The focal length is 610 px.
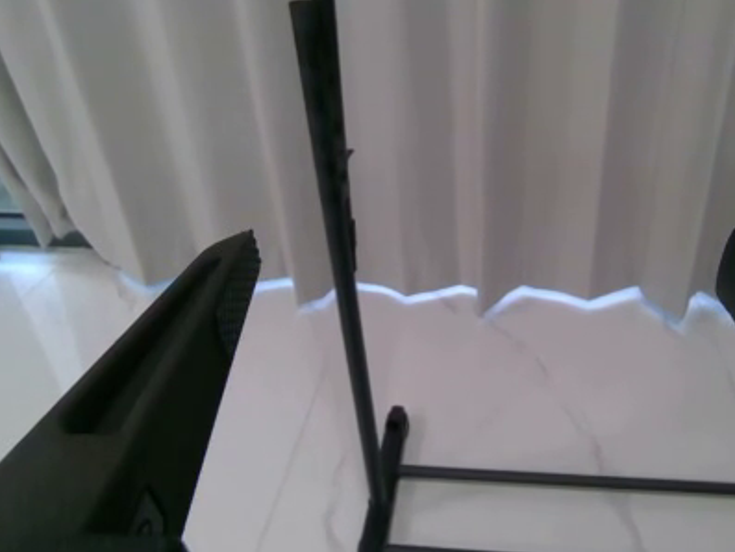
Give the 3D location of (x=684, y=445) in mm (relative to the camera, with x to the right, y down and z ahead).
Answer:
(548, 294, 981)

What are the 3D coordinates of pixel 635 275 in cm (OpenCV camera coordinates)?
(60.9, -0.1, 129.6)

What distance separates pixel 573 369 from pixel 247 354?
670 millimetres

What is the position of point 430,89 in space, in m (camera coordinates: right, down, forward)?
(0.126, -0.362, 1.158)

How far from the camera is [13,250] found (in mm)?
1722

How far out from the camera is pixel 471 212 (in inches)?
49.40

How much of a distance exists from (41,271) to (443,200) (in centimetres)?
106.1

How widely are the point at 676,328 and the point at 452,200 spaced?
559 millimetres

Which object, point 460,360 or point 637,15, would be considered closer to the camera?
point 637,15

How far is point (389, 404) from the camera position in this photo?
44.73 inches

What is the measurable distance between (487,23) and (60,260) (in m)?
1.259

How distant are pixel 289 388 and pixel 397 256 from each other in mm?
381

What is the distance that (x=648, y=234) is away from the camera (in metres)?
1.231

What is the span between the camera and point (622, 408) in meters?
1.063

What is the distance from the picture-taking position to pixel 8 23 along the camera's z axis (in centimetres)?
130.6

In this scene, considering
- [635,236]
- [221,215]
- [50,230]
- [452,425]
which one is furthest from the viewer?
[50,230]

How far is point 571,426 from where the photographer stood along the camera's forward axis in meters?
1.046

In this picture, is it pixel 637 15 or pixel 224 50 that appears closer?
pixel 637 15

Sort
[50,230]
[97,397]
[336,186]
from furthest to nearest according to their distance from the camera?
[50,230] > [336,186] > [97,397]

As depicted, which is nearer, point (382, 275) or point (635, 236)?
point (635, 236)

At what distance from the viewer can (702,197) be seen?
1.113 m

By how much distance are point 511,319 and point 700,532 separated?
572mm

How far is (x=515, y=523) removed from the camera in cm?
89.9
